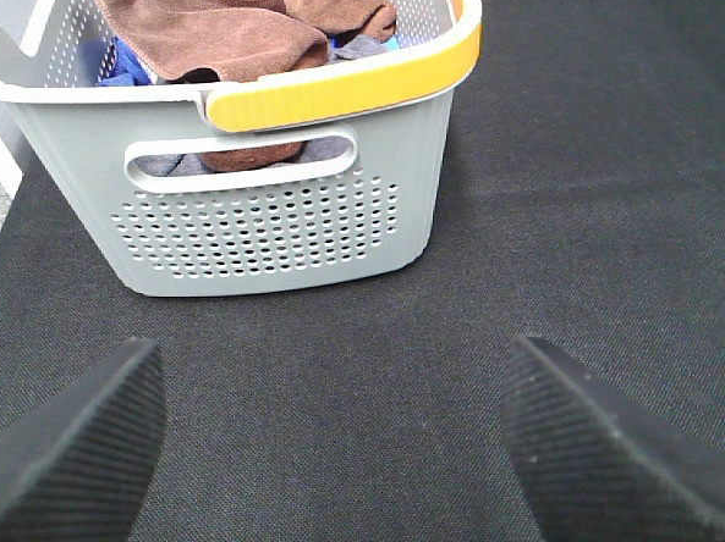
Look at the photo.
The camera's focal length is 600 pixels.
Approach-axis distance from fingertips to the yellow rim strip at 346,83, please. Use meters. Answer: 0.183 meters along the approach axis.
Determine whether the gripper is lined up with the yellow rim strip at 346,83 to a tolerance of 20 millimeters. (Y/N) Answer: N
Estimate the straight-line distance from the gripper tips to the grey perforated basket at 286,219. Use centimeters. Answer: roughly 24.3 centimeters
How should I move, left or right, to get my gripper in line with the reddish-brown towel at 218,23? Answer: That's left.
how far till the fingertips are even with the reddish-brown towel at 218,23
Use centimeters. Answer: Still 36.8 centimeters.
